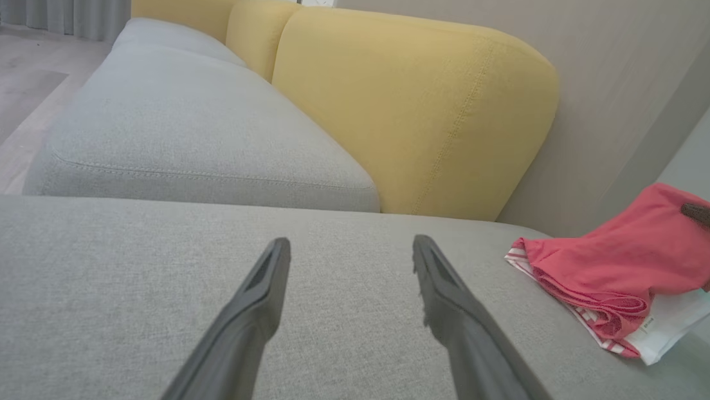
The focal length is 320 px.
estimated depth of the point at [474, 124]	58.9 centimetres
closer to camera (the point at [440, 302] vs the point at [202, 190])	the point at [440, 302]
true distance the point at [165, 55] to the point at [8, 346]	108.2 centimetres
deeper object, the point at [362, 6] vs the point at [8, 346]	the point at [362, 6]
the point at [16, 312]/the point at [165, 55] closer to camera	the point at [16, 312]
